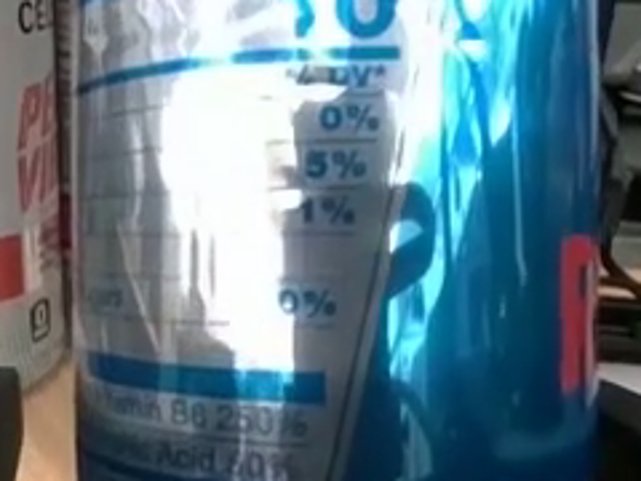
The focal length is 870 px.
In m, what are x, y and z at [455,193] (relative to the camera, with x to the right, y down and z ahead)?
(0.011, -0.004, 0.074)

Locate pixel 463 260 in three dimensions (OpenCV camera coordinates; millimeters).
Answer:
(12, 2, 75)

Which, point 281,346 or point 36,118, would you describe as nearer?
point 281,346

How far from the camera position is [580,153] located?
8.1 cm

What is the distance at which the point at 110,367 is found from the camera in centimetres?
7.8

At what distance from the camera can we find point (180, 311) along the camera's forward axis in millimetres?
74

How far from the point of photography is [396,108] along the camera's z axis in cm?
7.3

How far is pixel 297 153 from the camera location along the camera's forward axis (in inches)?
2.85

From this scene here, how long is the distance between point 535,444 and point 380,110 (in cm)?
3.2

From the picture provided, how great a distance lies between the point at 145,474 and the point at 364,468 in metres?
0.02

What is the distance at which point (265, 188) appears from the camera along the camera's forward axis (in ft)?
0.24

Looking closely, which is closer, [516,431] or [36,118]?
[516,431]

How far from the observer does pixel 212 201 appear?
7.3 centimetres

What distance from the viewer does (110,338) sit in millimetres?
78

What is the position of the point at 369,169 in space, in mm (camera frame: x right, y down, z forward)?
(4, -6, 73)

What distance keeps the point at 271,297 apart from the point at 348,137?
0.048 feet

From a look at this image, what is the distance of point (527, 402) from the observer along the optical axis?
0.08 metres
